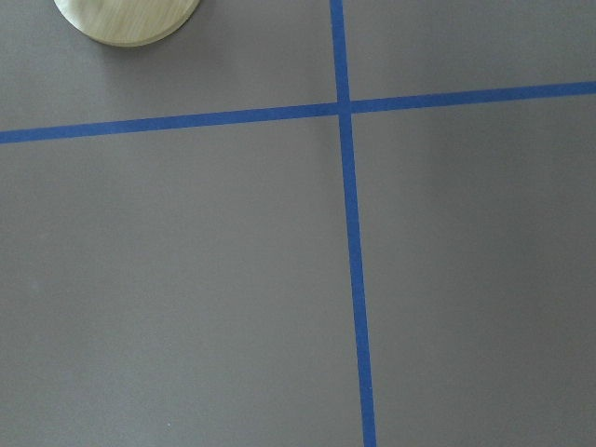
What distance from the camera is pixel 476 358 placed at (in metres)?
0.34

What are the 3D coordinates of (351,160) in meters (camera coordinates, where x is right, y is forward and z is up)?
(0.043, 0.347, 0.052)

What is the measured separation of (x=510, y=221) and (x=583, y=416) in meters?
0.17

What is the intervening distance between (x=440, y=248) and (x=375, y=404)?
13.6 cm

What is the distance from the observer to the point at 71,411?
0.36 metres

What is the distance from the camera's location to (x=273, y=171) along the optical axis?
1.146 ft

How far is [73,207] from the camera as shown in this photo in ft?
1.17

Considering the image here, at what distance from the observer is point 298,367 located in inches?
13.80

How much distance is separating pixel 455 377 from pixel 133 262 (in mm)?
276

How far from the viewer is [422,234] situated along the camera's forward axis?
13.61 inches

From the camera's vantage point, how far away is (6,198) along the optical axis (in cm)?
35.7

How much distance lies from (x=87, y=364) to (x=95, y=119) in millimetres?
201

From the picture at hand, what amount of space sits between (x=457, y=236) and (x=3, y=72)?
395mm

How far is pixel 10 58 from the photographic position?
356mm

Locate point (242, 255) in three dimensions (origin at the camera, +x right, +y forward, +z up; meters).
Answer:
(-0.045, 0.351, -0.024)

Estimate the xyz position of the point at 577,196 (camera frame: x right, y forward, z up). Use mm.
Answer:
(221, 341, 24)

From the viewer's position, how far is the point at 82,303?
1.168ft

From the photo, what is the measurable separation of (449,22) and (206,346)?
32.5 cm
